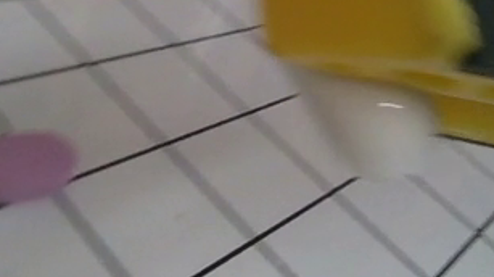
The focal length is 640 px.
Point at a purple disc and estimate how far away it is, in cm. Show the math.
Position in the image: (23, 165)
Edge pixels: (27, 132), (27, 198)
Span in pixels = 198 - 132 = 66 px
Physical span ~ 4.2 cm
Depth = focal length * physical span / span in pixels = 640 * 4.2 / 66 = 40.7 cm
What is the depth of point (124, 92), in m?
0.509
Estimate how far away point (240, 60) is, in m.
0.619
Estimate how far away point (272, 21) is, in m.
0.107
